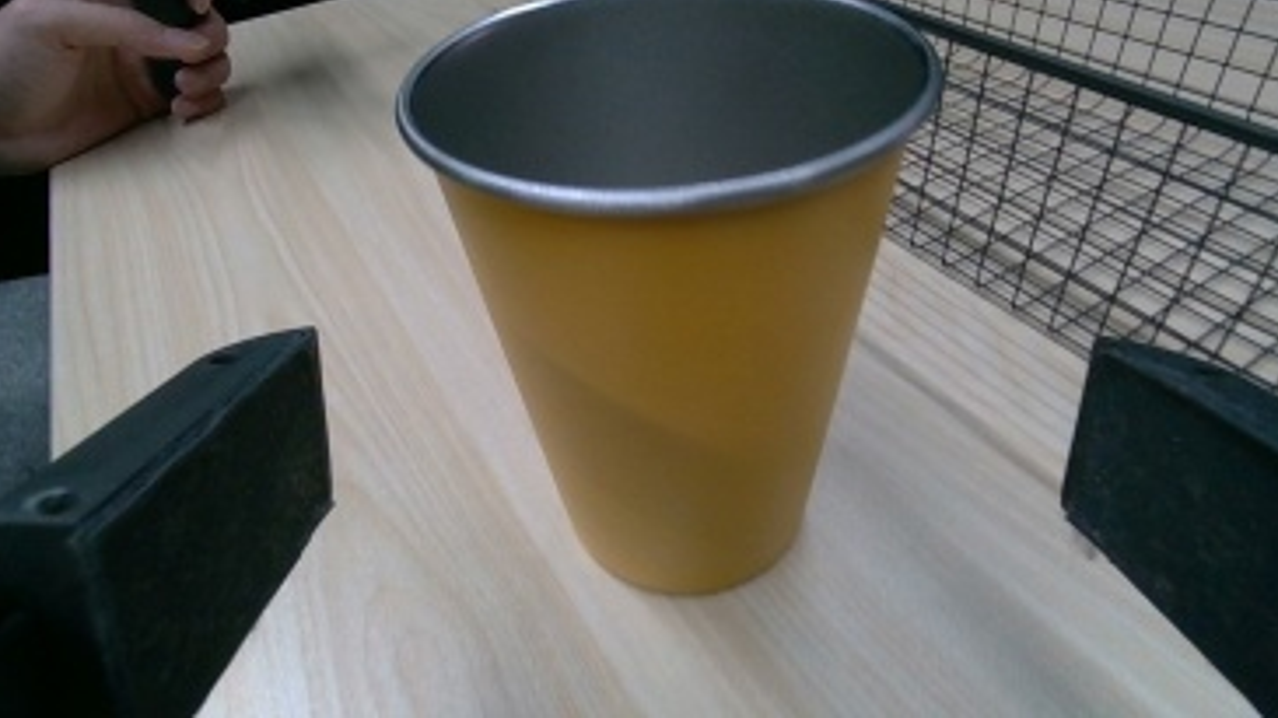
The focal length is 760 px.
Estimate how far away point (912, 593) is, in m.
0.17
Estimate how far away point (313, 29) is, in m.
0.50
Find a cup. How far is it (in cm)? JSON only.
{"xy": [660, 127], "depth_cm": 16.9}
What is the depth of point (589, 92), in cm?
16.2
